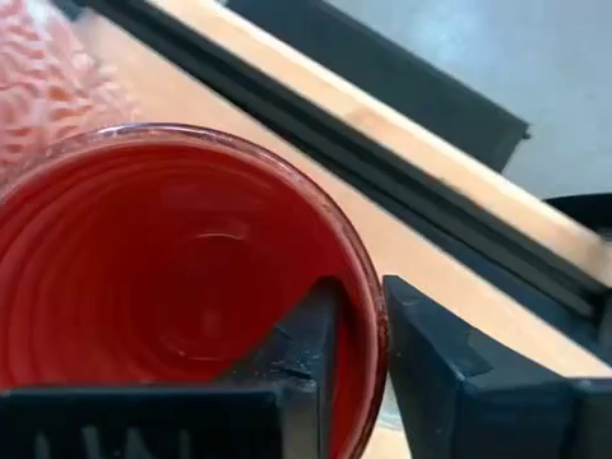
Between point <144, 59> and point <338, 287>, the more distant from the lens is point <144, 59>.
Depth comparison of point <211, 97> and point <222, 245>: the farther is point <211, 97>.
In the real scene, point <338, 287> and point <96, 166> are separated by 6.8 cm, point to point.
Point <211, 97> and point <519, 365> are 19.9 cm apart.
